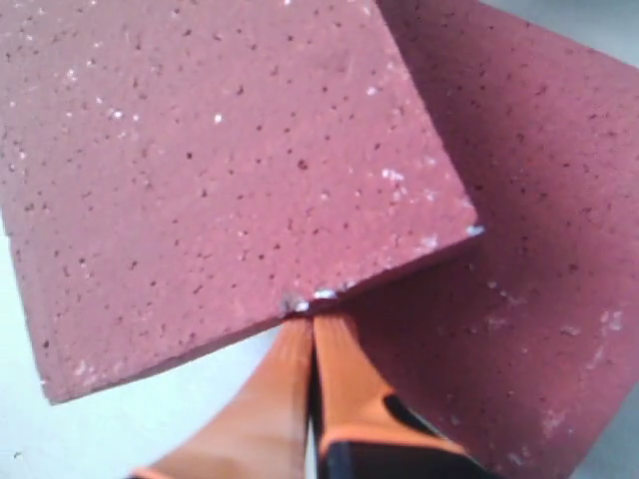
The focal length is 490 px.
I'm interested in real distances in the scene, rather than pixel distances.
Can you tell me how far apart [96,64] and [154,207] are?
1.77 inches

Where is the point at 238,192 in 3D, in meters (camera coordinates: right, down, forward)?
(-0.019, -0.006, 0.119)

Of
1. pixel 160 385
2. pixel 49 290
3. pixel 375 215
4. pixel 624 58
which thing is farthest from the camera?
pixel 160 385

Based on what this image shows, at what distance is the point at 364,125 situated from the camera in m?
0.112

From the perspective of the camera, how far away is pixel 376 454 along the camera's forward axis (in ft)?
0.209

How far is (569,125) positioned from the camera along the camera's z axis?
0.487 feet

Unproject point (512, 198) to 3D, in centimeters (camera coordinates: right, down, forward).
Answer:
(5.9, -0.6, 15.1)

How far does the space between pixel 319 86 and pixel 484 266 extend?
76 mm

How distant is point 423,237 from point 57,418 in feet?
0.757

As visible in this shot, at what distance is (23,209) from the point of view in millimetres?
138

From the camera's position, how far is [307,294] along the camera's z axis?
0.111 m

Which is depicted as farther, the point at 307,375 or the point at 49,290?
the point at 49,290

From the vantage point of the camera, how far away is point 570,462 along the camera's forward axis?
0.138 m

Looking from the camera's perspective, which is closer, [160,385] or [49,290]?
[49,290]

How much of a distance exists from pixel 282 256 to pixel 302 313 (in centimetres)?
1.4

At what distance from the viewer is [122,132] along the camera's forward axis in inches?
5.15

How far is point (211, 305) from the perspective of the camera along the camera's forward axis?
11.7cm

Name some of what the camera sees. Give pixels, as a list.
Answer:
- flat brick [520, 299]
